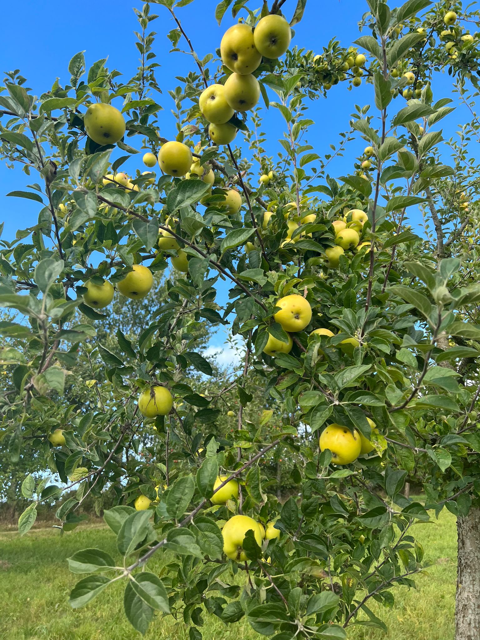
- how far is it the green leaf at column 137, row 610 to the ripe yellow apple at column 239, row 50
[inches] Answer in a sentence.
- The green leaf at column 137, row 610 and the ripe yellow apple at column 239, row 50 are 28.8in apart.
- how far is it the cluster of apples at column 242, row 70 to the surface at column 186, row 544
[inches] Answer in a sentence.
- The cluster of apples at column 242, row 70 and the surface at column 186, row 544 are 25.6in apart.
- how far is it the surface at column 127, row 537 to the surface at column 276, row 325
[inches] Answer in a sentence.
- The surface at column 127, row 537 and the surface at column 276, row 325 are 16.7in apart.
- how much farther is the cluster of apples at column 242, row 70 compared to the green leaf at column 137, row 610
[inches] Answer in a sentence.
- The range offset of the cluster of apples at column 242, row 70 beyond the green leaf at column 137, row 610 is 9.0in.
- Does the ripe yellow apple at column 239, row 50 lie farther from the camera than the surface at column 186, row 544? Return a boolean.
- True
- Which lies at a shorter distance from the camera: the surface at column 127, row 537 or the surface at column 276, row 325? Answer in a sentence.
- In the comparison between the surface at column 127, row 537 and the surface at column 276, row 325, the closer to the camera is the surface at column 127, row 537.
